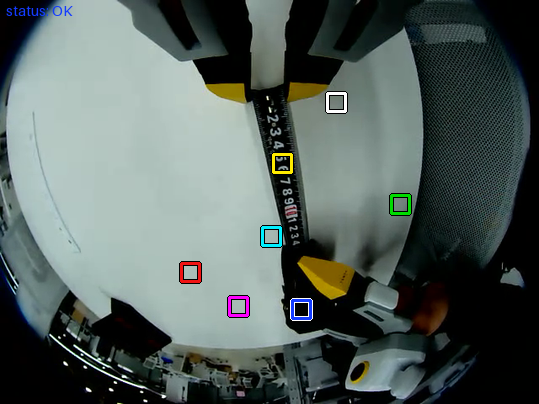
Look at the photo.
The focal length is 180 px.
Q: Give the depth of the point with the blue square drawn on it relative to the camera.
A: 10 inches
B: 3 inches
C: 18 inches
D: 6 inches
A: D
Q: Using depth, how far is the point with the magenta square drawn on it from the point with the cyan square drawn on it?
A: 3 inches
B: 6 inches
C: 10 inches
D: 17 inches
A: B
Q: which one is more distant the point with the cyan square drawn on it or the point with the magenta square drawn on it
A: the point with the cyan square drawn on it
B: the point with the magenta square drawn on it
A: B
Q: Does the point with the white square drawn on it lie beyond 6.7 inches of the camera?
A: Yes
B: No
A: B
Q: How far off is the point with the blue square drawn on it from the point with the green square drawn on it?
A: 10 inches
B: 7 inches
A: B
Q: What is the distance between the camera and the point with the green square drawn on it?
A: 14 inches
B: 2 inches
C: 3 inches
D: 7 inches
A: D
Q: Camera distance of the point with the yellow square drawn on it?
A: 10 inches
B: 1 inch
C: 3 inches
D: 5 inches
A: D
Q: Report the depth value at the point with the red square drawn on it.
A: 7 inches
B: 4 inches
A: A
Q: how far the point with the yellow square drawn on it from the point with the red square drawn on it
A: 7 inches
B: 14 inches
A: A
